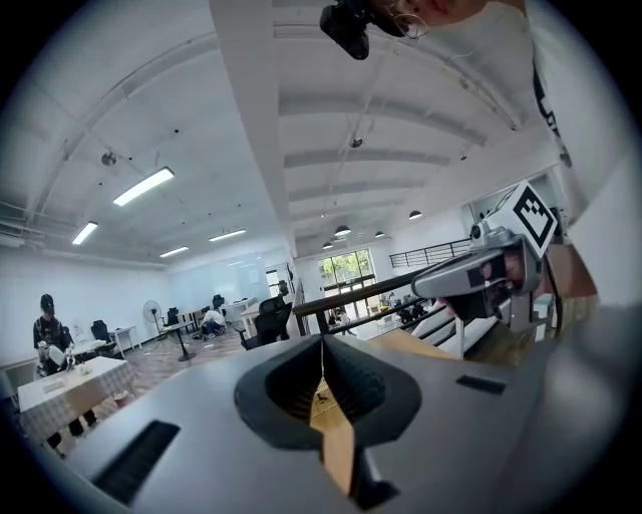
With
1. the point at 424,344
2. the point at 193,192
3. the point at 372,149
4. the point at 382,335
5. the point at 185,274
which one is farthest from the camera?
the point at 185,274

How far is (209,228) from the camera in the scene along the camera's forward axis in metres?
4.93

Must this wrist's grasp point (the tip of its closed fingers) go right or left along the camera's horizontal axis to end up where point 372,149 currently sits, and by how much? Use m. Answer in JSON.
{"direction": "right", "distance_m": 1.399}

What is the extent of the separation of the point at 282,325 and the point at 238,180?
11.657ft

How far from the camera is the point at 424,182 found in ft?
17.29

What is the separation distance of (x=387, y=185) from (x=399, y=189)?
0.60 metres

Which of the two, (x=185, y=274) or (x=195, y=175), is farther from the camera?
(x=185, y=274)

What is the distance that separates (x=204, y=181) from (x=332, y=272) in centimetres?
621.0

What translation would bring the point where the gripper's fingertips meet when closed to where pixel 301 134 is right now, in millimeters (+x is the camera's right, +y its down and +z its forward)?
(-399, -2640, 2485)

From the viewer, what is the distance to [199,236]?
5.13 metres

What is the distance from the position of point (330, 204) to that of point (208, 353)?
5.99 metres

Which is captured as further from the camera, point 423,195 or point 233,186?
point 423,195

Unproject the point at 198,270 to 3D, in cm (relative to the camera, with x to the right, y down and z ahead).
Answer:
(-495.2, 46.6, 516.0)

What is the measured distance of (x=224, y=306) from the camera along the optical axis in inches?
178.85

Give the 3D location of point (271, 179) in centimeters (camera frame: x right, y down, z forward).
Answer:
(-49.1, -80.1, 137.6)

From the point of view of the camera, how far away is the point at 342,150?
130.87 inches

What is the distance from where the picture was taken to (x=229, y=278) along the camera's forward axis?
533.9cm

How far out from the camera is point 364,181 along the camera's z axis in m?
4.94

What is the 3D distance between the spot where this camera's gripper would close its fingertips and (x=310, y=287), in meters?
7.32

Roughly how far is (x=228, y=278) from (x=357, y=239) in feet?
20.41

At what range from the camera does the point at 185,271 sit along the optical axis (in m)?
5.01

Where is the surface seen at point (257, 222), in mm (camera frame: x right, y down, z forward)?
(-2512, -1464, 5688)

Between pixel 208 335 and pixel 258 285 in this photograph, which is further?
pixel 258 285

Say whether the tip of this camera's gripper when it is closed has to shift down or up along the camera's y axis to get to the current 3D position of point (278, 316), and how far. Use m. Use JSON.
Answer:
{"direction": "down", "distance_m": 0.622}

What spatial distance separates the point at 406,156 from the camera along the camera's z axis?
3782mm

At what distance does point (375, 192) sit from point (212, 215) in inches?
235.33

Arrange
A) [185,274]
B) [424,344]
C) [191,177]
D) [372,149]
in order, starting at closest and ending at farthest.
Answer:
[424,344]
[191,177]
[372,149]
[185,274]
